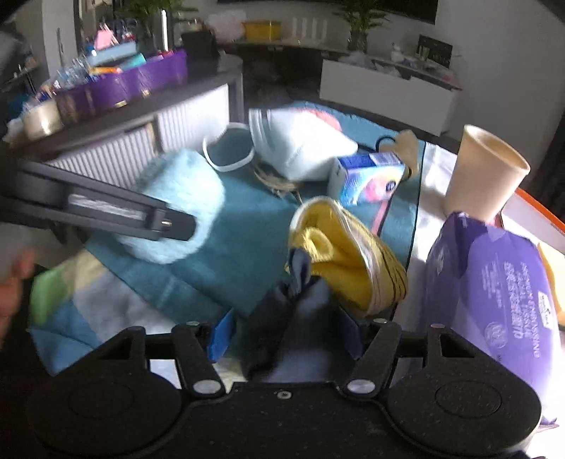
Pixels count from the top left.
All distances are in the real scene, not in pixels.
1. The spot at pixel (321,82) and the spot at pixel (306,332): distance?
121.7 centimetres
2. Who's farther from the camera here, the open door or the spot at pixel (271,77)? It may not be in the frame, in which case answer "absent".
absent
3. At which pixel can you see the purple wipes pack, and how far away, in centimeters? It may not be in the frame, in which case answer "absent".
(494,293), 10.8 centimetres
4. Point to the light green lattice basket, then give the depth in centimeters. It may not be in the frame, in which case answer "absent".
absent
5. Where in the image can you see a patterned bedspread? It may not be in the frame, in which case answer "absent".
absent
